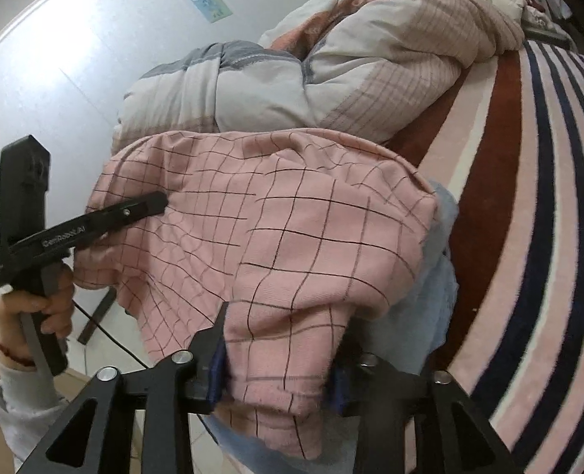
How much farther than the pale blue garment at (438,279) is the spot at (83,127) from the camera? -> Around 112 cm, I think.
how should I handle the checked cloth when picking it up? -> Pinch a bunched fold firmly and lift slowly so the fabric underneath doesn't come along.
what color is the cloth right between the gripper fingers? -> Pink with thin dark grid lines
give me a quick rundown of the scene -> A gripper is closing around a bunched-up piece of checked fabric, with another soft cloth just beneath it. Behind that is a rumpled light-coloured textile, and a striped fabric surface runs down the right side. At the left edge, a hand is holding a black device.
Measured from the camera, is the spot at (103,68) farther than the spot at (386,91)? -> Yep.
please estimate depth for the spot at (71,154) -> Estimated at 126 cm.
